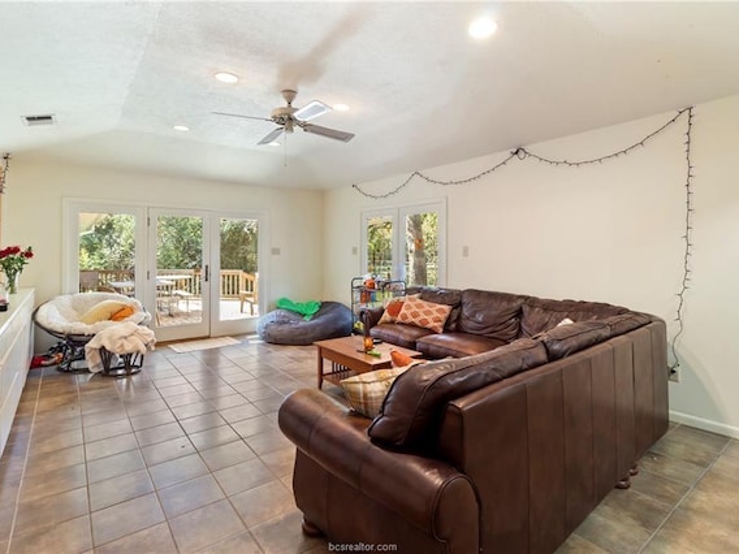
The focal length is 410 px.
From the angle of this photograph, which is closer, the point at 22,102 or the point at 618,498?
the point at 618,498

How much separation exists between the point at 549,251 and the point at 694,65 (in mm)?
1876

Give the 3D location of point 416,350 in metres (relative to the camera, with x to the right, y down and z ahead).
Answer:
(0.49, 0.77, 4.26)

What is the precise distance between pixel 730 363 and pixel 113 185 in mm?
6859

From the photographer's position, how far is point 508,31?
2456mm

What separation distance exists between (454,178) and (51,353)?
528 centimetres

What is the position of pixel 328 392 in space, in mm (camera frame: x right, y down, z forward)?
(-403, 1125, 3970)

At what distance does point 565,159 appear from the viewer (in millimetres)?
4036

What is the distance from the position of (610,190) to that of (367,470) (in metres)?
3.49

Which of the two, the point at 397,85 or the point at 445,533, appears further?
the point at 397,85

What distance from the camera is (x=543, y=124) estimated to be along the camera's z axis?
12.5ft

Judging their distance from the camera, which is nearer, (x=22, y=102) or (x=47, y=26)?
(x=47, y=26)

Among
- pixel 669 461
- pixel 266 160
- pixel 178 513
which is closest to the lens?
pixel 178 513

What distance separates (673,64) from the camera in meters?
2.72

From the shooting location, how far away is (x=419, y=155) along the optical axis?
5.05m

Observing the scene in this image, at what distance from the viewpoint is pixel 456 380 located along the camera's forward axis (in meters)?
1.46

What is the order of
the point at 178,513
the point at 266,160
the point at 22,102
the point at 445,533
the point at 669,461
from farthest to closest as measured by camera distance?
the point at 266,160, the point at 22,102, the point at 669,461, the point at 178,513, the point at 445,533

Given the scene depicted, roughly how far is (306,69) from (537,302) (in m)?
2.98

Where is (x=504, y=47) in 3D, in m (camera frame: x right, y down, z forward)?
(0.86, -1.48, 2.63)

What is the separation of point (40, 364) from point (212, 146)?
10.4ft

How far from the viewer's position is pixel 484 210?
479 cm

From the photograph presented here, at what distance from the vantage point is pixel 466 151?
4.71 m

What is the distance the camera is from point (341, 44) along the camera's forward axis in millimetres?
2619
